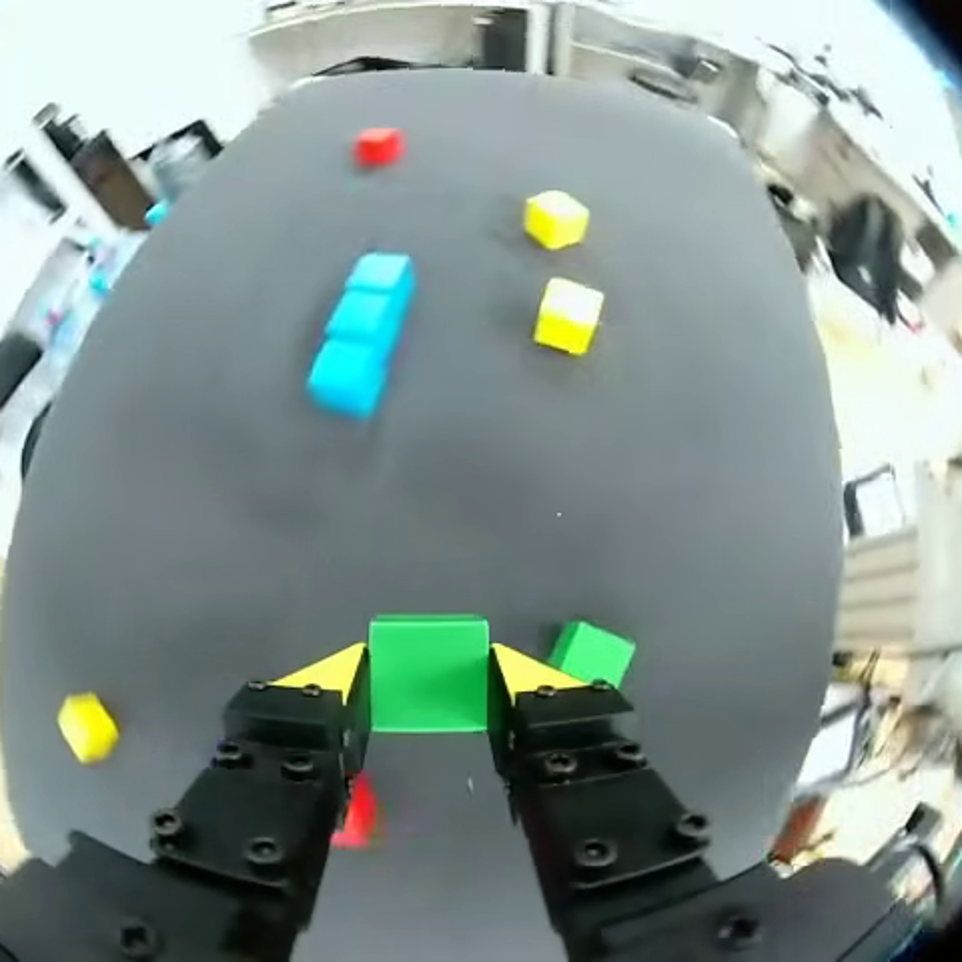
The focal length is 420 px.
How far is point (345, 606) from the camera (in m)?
0.213
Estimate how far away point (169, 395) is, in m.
0.264
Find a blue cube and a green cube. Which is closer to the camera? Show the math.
Blue cube: pixel (349, 371), depth ≈ 21.6 cm
Green cube: pixel (429, 660), depth ≈ 9.9 cm
Depths: 9.9 < 21.6
Answer: green cube
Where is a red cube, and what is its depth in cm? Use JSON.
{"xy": [379, 145], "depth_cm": 29.0}
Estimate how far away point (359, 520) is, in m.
0.225
